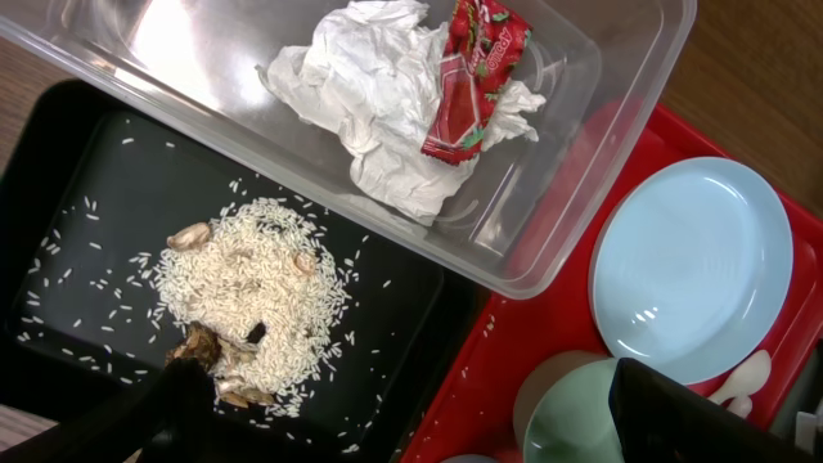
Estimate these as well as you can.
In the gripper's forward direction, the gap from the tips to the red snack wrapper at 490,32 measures 23 cm.
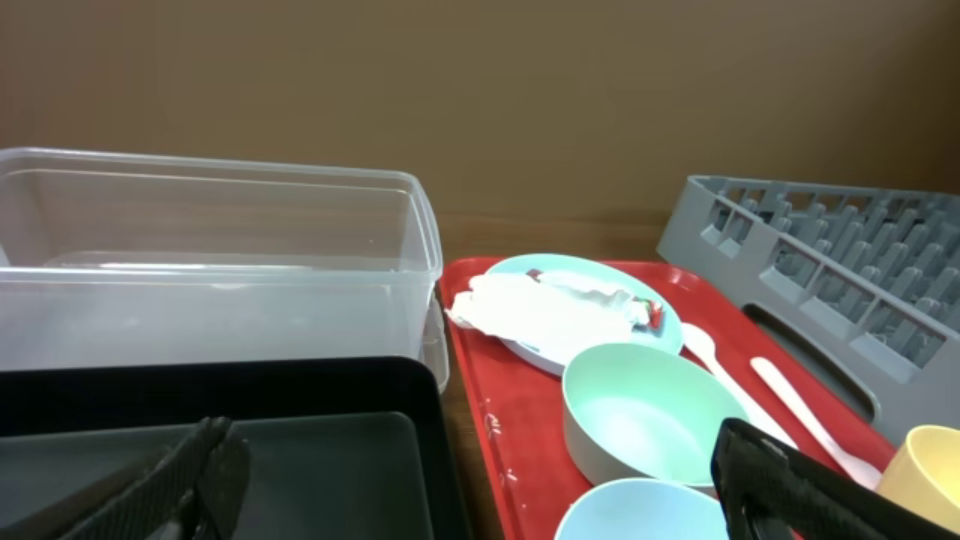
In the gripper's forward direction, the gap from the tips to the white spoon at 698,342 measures 30 cm.
